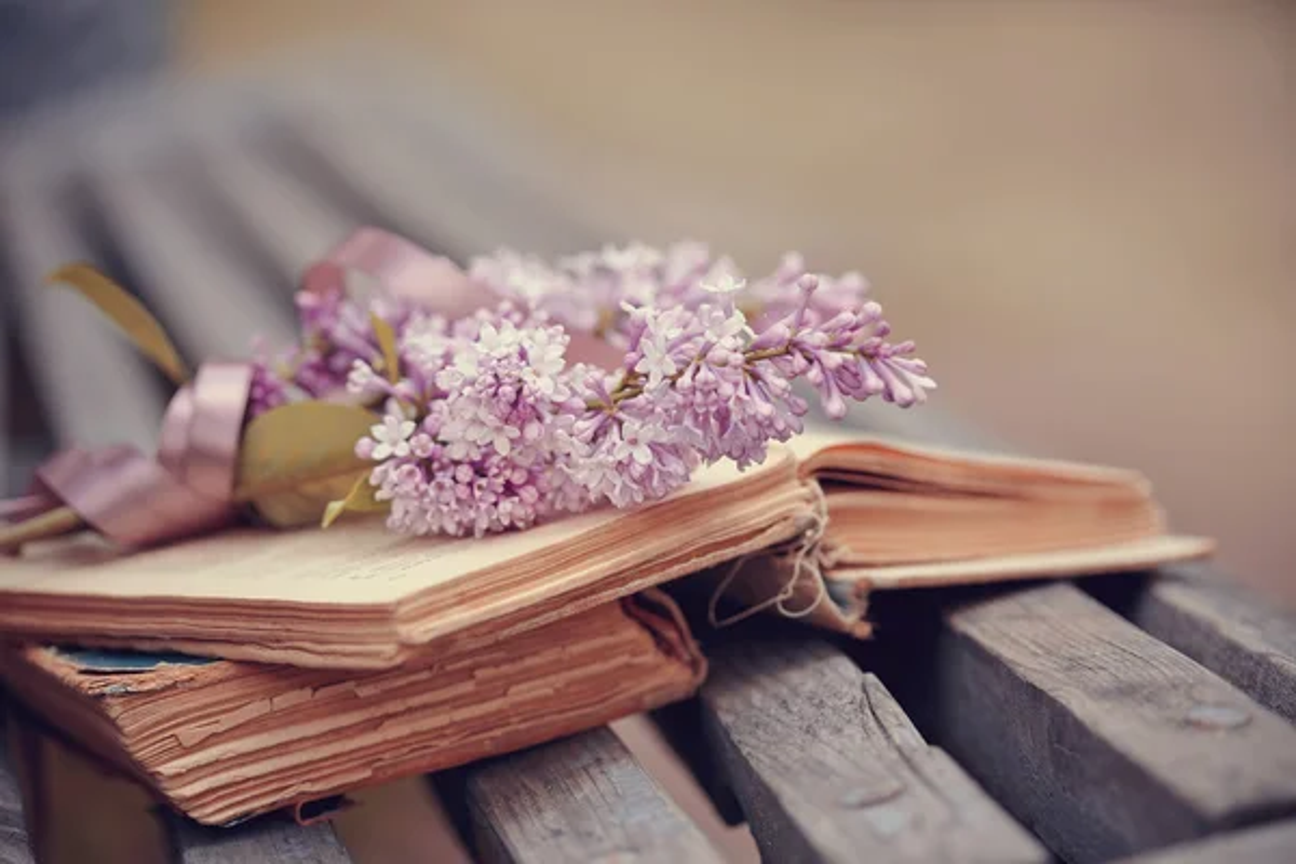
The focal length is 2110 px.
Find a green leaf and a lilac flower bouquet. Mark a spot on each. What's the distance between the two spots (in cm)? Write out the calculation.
Green leaf: at (301, 459), depth ≈ 63.3 cm
Lilac flower bouquet: at (588, 417), depth ≈ 57.0 cm
Offset across the image ≈ 8.9 cm
Depth offset = 63.3 - 57.0 = 6.3 cm
Straight-line distance = sqrt(offset across the image^2 + depth offset^2) = sqrt(8.9^2 + 6.3^2) = 10.9 cm
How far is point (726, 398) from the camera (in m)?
0.55
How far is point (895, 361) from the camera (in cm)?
56.0
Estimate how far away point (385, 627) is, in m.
0.54
